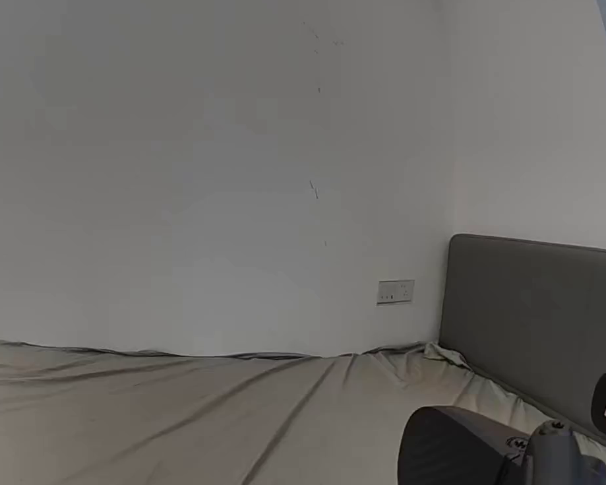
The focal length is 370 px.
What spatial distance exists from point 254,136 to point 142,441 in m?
1.06

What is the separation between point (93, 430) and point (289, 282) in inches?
34.37

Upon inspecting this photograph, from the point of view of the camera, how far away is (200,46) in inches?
48.71

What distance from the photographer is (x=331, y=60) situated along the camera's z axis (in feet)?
4.61

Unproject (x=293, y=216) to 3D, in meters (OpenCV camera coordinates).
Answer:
(-0.033, -0.098, 1.408)

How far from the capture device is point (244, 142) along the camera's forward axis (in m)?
1.32

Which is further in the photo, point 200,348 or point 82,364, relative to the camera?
point 200,348

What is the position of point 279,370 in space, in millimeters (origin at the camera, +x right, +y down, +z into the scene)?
(-67, 460, 1311)

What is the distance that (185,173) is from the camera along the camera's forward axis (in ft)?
4.15

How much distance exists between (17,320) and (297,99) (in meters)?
1.39

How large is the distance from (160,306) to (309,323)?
1.905 ft

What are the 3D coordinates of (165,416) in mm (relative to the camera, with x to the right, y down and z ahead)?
(-347, 478, 898)

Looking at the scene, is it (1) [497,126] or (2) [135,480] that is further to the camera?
(1) [497,126]

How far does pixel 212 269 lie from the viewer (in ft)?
4.37

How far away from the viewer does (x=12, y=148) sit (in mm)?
1044

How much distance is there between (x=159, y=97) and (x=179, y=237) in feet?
1.71

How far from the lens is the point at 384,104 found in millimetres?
1492

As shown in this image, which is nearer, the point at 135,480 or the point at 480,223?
the point at 135,480

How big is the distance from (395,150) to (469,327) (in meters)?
0.77

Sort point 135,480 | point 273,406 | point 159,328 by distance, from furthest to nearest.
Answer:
point 159,328, point 273,406, point 135,480

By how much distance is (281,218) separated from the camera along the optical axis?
1393 mm

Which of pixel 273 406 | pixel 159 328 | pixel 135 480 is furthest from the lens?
pixel 159 328

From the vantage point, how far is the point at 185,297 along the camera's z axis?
130.9cm
